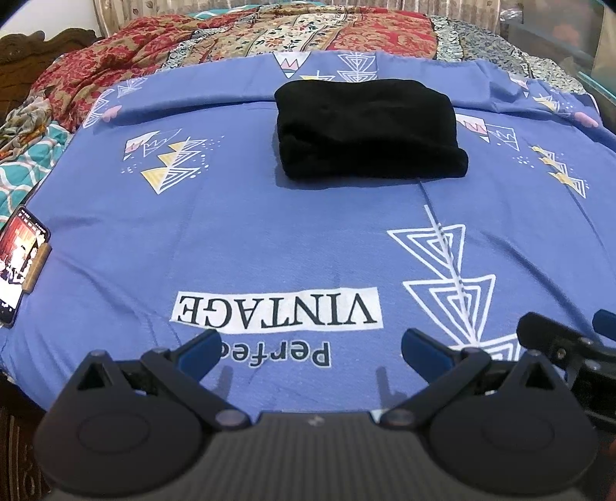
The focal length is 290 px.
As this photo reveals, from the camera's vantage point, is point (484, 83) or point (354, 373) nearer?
point (354, 373)

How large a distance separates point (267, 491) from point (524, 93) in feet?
2.662

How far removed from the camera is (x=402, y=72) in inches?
18.09

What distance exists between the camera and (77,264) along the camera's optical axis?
24.3 cm

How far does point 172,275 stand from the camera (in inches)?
9.40

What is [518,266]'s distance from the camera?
0.220m

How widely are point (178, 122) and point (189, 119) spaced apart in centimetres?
2.3

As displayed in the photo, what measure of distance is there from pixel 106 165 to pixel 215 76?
0.295m

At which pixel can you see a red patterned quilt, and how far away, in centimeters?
(154,50), 57.0 centimeters

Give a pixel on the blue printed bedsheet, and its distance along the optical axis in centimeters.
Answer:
(268, 231), 27.0 centimeters

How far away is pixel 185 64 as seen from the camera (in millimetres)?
529

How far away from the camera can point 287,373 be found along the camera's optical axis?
18.6 cm

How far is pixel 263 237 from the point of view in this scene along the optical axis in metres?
0.265

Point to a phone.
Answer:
(21, 262)

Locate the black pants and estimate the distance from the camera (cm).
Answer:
(367, 128), 26.7 cm

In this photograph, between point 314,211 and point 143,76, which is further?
point 143,76

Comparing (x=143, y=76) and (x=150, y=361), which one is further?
(x=143, y=76)

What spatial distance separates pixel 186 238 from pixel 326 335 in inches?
6.67

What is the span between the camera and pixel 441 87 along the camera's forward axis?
448 mm

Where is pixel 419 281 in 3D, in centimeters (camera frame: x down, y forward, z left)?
(1.3, 22.5, -8.4)

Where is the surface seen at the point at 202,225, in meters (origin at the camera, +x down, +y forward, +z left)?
(-0.041, 0.276, 0.117)
